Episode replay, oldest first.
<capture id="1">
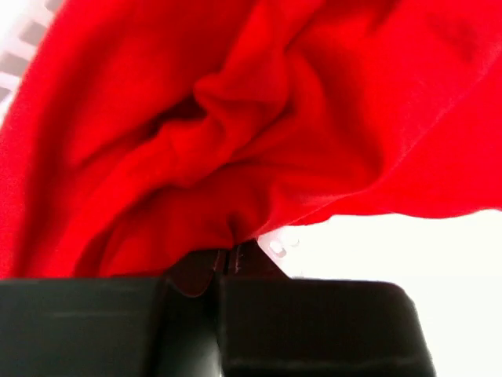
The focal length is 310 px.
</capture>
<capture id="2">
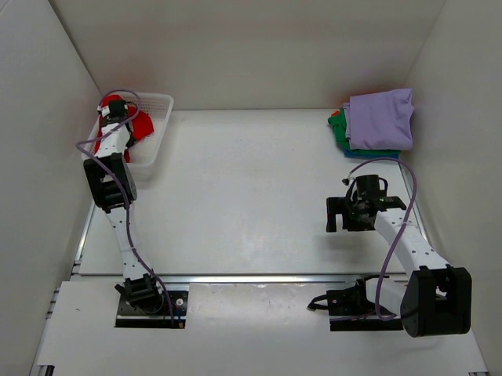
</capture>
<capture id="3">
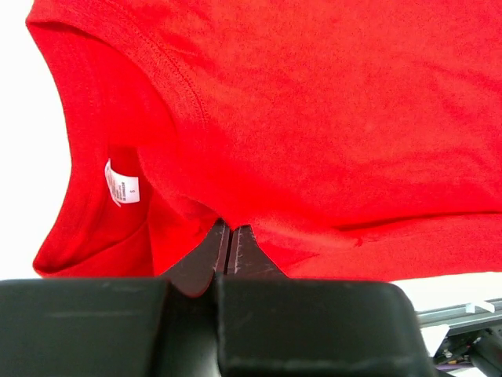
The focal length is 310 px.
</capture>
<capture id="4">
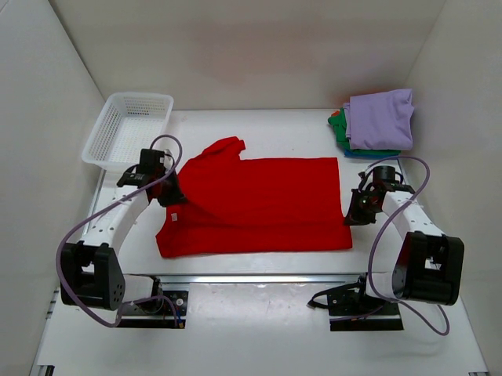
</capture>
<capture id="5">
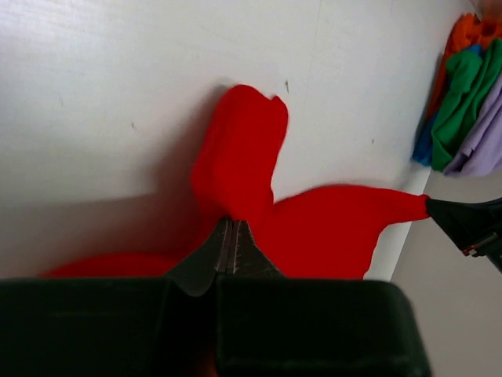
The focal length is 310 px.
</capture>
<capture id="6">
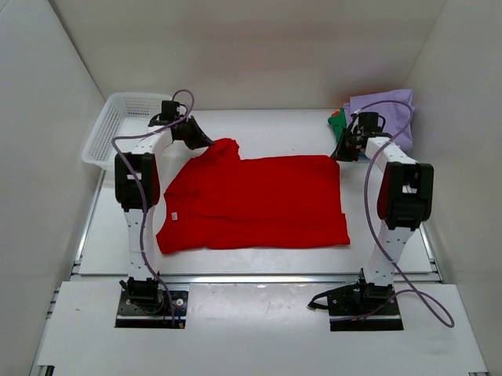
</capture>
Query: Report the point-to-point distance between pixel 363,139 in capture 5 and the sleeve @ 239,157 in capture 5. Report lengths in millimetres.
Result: That's roughly 236 mm.
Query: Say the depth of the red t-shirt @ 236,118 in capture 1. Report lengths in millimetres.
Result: 119 mm.
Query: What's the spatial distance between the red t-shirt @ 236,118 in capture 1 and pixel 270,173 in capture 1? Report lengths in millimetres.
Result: About 26 mm apart.
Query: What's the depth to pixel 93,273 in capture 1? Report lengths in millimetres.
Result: That's 129 mm.
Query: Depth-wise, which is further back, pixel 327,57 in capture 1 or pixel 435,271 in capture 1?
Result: Farther: pixel 435,271 in capture 1
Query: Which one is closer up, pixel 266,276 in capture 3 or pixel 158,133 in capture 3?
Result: Pixel 266,276 in capture 3 is closest.
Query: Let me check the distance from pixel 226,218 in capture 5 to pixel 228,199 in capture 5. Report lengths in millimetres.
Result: Straight line: 22 mm.
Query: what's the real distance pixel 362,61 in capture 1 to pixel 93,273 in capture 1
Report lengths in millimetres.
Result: They're about 136 mm apart.
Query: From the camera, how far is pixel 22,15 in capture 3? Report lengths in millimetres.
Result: 163 mm from the camera.
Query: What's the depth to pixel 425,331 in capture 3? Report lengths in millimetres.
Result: It's about 456 mm away.
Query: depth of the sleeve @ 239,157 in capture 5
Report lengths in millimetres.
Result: Around 182 mm.
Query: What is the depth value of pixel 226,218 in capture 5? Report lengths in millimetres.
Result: Roughly 147 mm.
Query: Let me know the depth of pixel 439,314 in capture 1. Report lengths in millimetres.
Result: Maybe 163 mm.
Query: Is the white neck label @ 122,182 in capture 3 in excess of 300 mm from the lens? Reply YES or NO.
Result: NO
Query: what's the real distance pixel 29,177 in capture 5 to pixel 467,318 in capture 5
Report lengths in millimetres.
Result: Approximately 890 mm.
